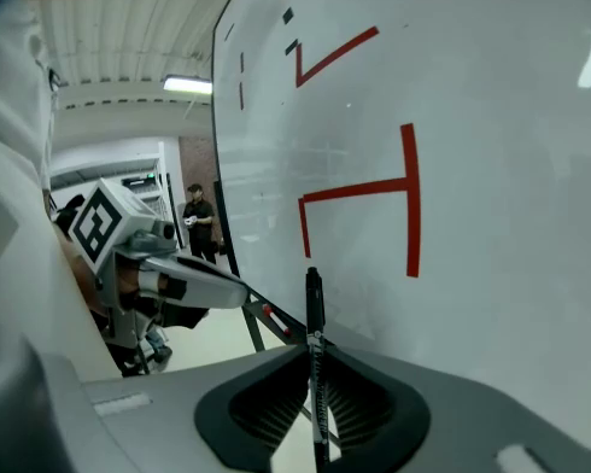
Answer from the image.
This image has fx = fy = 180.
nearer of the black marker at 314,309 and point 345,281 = black marker at 314,309
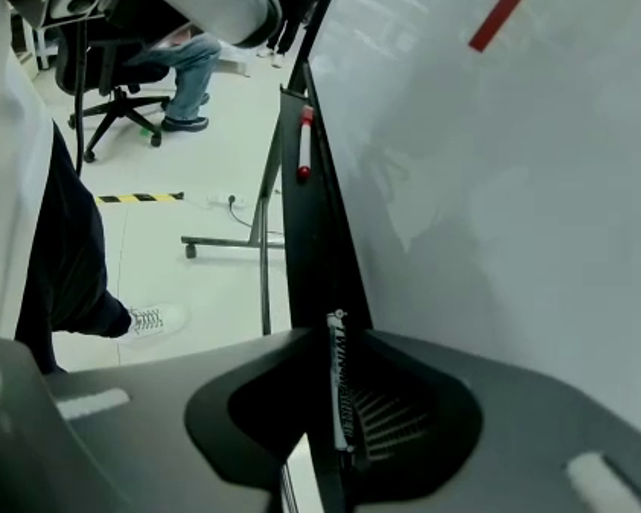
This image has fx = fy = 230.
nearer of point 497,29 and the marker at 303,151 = point 497,29
